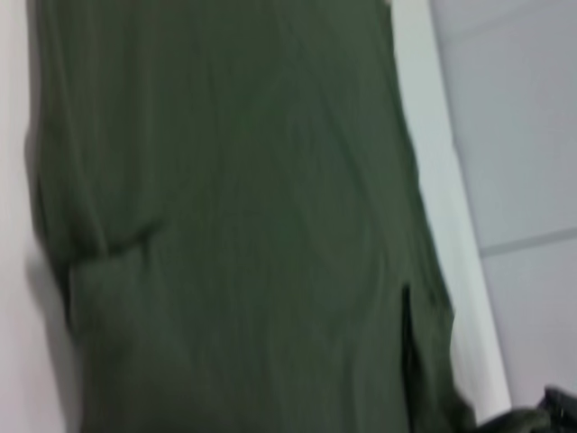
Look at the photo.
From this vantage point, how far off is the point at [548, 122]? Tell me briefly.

The point at [548, 122] has a depth from the camera of 35.6 in.

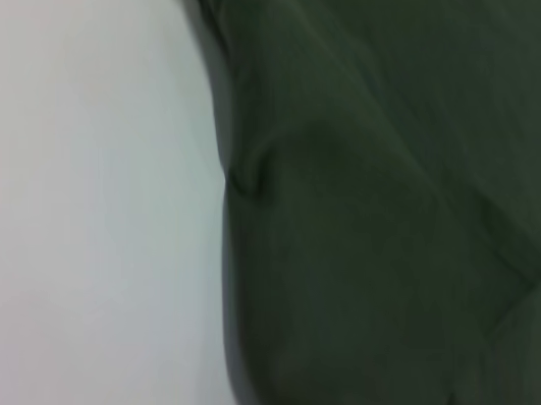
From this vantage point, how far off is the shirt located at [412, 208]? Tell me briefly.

The shirt located at [412, 208] has a depth from the camera of 10.2 in.

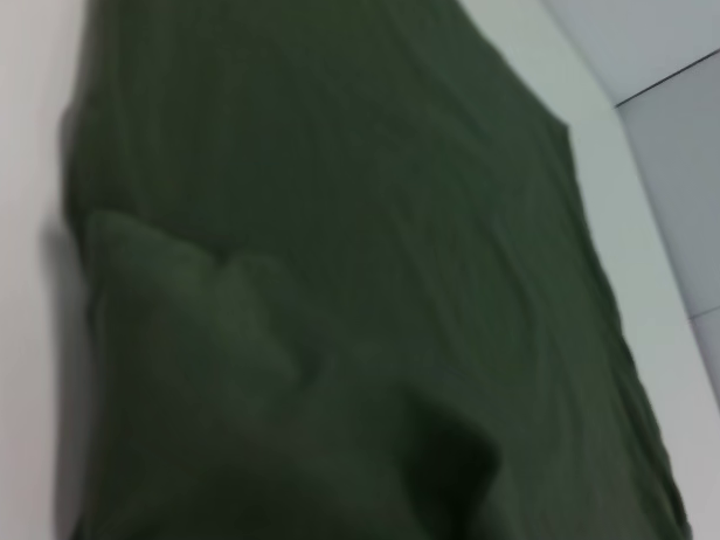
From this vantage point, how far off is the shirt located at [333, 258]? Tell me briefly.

The shirt located at [333, 258] has a depth from the camera of 12.0 in.

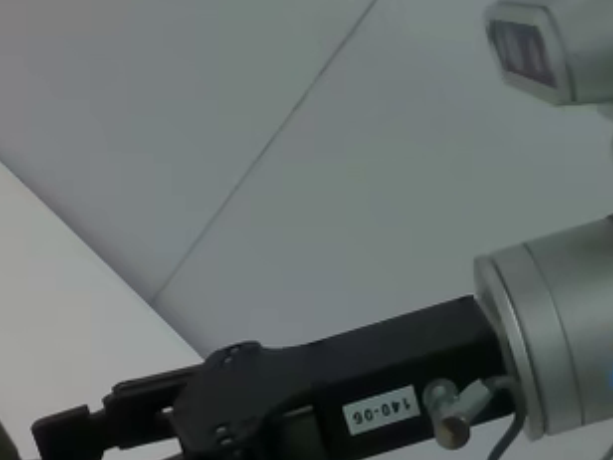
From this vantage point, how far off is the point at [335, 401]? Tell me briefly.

The point at [335, 401] has a depth from the camera of 15.0 in.

